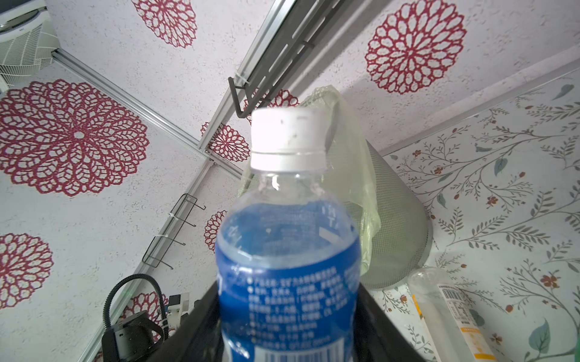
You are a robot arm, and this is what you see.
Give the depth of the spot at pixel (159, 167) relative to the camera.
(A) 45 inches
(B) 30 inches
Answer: B
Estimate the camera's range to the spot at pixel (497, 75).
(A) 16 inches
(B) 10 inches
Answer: A
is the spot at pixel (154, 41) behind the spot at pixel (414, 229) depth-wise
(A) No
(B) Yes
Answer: B
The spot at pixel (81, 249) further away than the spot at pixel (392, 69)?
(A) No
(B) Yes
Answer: B
